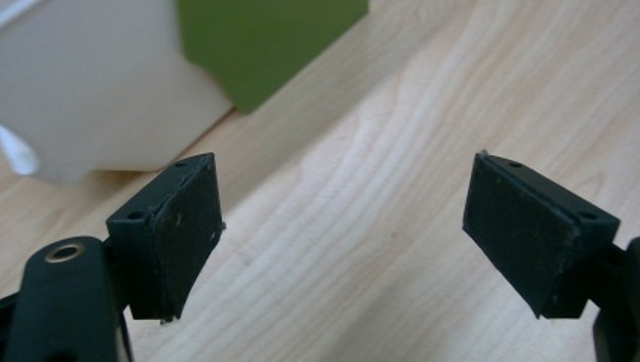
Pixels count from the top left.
How far would I have to move to get from the tray wall at (x=97, y=91) to the surface at (x=80, y=55) in a straight line? No need to be exact. 2 cm
Depth of the tray wall at (x=97, y=91) from the viewer? No need to be exact. 15 cm
How far back from the lens is the surface at (x=80, y=55)? No need to be exact. 14 cm
